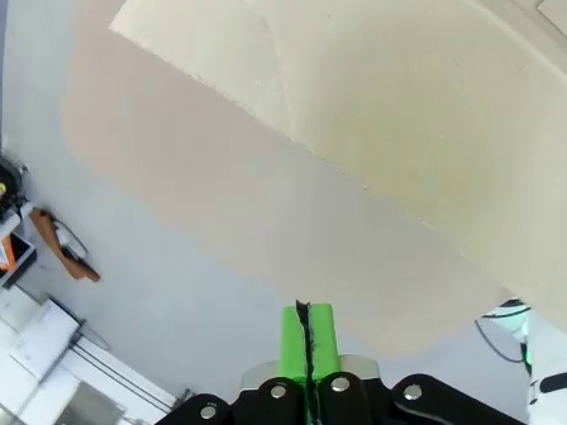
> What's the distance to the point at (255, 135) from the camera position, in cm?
47.9
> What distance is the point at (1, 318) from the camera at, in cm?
297.1
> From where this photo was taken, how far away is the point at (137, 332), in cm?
274.1
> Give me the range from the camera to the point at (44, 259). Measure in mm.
2679
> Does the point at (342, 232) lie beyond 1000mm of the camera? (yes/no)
No.
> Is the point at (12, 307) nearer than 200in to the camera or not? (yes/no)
Yes.
